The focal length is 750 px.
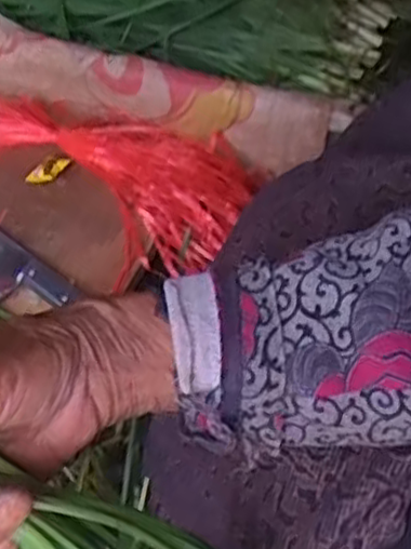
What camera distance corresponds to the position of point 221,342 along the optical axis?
328 mm

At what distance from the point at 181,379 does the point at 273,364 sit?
0.040 metres

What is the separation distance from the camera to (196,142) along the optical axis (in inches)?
31.59

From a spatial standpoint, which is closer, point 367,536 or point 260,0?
point 367,536

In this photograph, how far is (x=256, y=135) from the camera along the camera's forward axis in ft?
2.583

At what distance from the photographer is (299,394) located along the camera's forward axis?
335 millimetres

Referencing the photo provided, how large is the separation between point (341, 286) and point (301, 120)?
44.3 cm

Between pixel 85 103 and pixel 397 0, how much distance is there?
0.370 meters

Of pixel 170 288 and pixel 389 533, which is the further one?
pixel 389 533

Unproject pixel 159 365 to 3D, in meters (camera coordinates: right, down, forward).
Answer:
(-0.020, 0.040, 0.331)

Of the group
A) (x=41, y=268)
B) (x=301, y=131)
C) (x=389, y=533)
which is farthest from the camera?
(x=301, y=131)

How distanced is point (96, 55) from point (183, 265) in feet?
0.796

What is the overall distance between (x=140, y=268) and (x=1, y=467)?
1.413 ft

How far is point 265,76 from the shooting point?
0.818 m

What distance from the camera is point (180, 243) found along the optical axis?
742 millimetres

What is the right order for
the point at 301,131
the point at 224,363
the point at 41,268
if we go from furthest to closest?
the point at 301,131, the point at 41,268, the point at 224,363

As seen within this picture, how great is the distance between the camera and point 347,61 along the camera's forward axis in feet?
2.567

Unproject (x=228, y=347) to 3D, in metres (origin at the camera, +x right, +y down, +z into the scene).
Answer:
(0.010, 0.032, 0.328)

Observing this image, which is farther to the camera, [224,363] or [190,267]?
[190,267]

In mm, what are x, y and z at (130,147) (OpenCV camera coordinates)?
(-78, -133, 778)

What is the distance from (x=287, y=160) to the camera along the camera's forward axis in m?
0.812

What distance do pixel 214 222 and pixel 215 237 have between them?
1.6 cm

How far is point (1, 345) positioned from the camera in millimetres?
287
